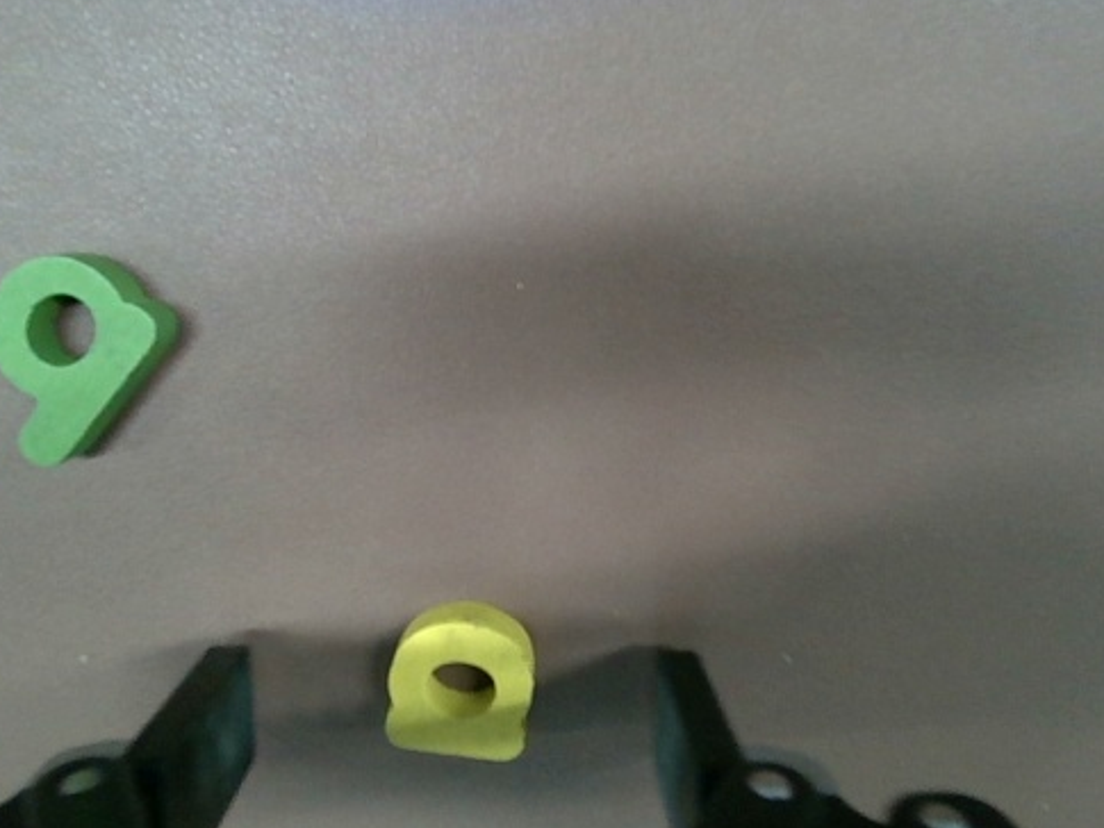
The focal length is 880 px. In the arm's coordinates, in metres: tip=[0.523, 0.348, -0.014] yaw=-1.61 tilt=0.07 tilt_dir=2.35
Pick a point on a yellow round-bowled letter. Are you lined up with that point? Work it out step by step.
Yellow round-bowled letter: pixel (458, 676)
Spot straight below the gripper: (459, 687)
Offset right in the picture ≈ 0.001 m
Offset up in the picture ≈ 0.007 m
Picture right, in the arm's axes = (cos(yaw), sin(yaw)) = (cos(-1.61), sin(-1.61)) = (-0.039, -0.999)
Picture up, in the arm's axes = (-sin(yaw), cos(yaw)) = (0.999, -0.039)
Move = offset right × picture right + offset up × picture up = 0.001 × (-0.039, -0.999) + 0.007 × (0.999, -0.039) = (0.007, -0.001) m
New position = tip + move = (0.523, 0.348) + (0.007, -0.001) = (0.530, 0.347) m
Length of the move = √(0.007² + (-0.001)²) = 0.007 m
Lined up (within 0.02 m)? 0.007 < 0.02, so yes
